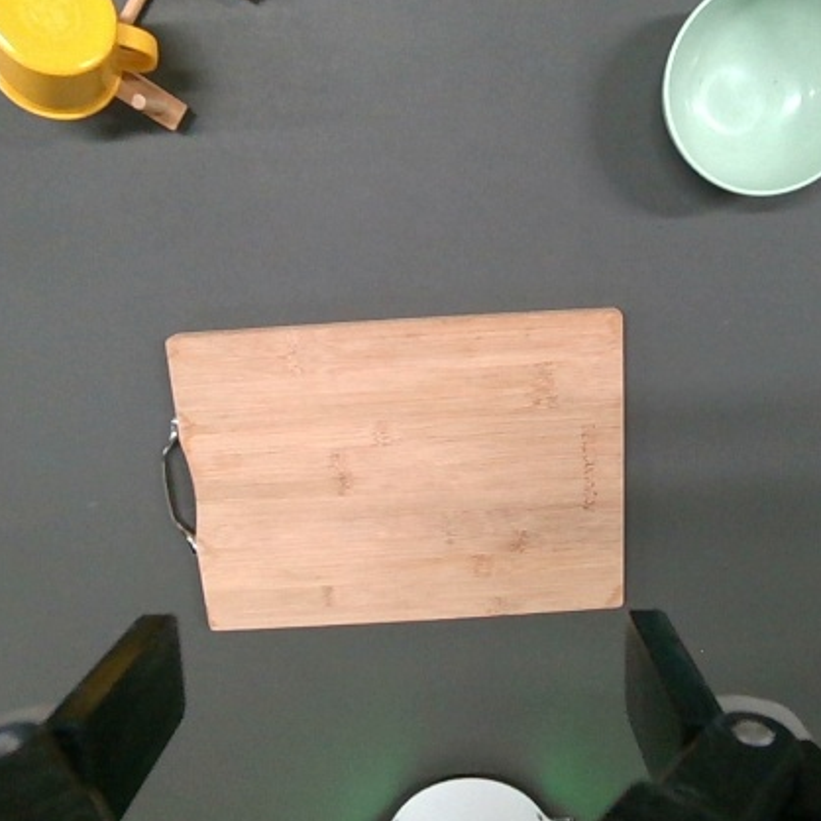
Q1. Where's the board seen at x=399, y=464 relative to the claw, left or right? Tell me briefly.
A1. That's left.

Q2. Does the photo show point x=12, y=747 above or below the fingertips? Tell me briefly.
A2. Point x=12, y=747 appears below the fingertips in the photo.

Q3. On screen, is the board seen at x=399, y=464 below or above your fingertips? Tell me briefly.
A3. In the picture, the board seen at x=399, y=464 is above the fingertips.

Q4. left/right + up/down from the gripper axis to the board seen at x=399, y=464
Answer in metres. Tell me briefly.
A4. Shift 0.031 meters left and 0.042 meters down.

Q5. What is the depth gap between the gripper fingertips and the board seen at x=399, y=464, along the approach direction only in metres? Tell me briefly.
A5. 0.406 meters forward.

